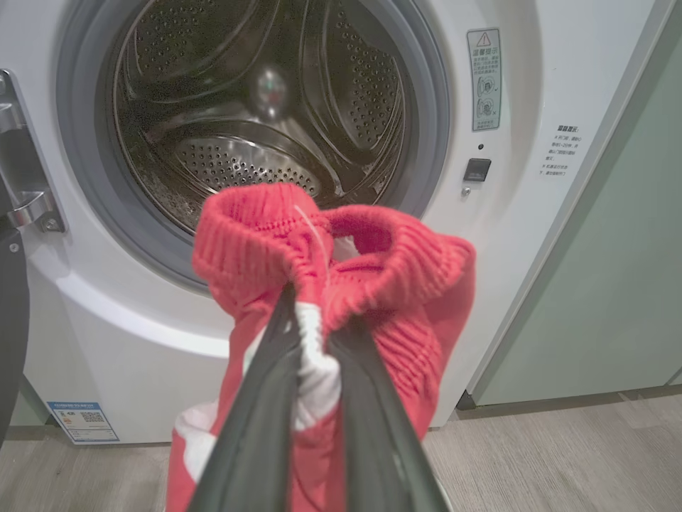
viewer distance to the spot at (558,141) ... 0.313 m
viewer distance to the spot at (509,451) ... 0.625 m
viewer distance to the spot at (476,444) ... 0.627 m
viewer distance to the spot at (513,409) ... 0.696 m
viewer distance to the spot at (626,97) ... 0.304 m
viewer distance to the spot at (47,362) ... 0.399 m
